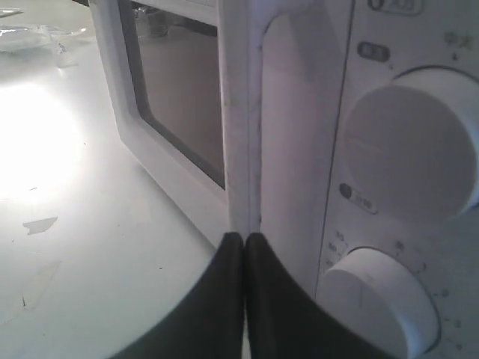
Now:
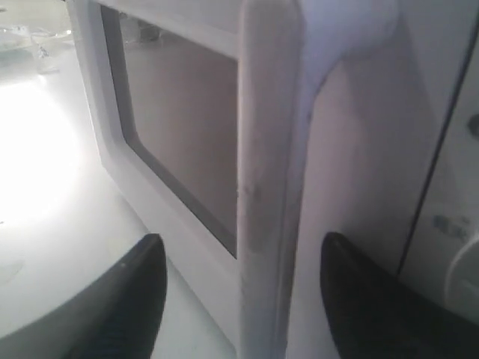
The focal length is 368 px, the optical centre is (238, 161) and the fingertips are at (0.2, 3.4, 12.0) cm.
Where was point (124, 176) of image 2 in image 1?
[140, 144]
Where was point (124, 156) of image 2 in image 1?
[140, 127]
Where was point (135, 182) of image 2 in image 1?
[150, 147]
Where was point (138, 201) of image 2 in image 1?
[153, 164]
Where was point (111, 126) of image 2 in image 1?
[127, 102]
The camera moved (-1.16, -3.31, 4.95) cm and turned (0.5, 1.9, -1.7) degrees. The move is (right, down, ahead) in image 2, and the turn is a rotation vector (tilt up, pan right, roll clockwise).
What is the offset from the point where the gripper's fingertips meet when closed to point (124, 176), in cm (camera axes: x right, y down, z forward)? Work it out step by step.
In image 1: (140, 144)
Lens distortion: small
With the camera's turn undone = (140, 144) rotated by (-0.5, -1.9, 1.7) degrees = (127, 144)
Shift in y = 144 - 176 = -32 px
Pixels from centre = 144 - 161 = -17 px
Depth = (focal length * move down - pixels from centre * move ahead) / shift = (368 * (-3.31) - (-17) * 4.95) / (-32) = (-1218.08 - (-84.15)) / (-32) = -1133.93 / (-32) = 35.4 cm
Right of the camera = (x - centre x) * depth / focal length = (124 - 238) * 35.4 / 368 = -11.0 cm
Down from the camera = (y - centre y) * depth / focal length = (176 - 161) * 35.4 / 368 = 1.4 cm
Offset = (right, down, depth) - fingertips = (-11.0, 1.4, 35.4) - (0.2, 3.4, 12.0) = (-11.2, -2.0, 23.4) cm
Is that point where the fingertips would close? no
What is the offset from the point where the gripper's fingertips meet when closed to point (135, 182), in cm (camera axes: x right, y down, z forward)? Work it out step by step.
In image 1: (150, 147)
Lens distortion: small
With the camera's turn undone = (150, 147) rotated by (-0.5, -1.9, 1.7) degrees = (137, 147)
Shift in y = 147 - 182 = -35 px
Pixels from centre = 147 - 161 = -14 px
Depth = (focal length * move down - pixels from centre * move ahead) / shift = (368 * (-3.31) - (-14) * 4.95) / (-35) = (-1218.08 - (-69.3)) / (-35) = -1148.78 / (-35) = 32.8 cm
Right of the camera = (x - centre x) * depth / focal length = (135 - 238) * 32.8 / 368 = -9.2 cm
Down from the camera = (y - centre y) * depth / focal length = (182 - 161) * 32.8 / 368 = 1.9 cm
Offset = (right, down, depth) - fingertips = (-9.2, 1.9, 32.8) - (0.2, 3.4, 12.0) = (-9.4, -1.5, 20.8) cm
Is that point where the fingertips would close? no
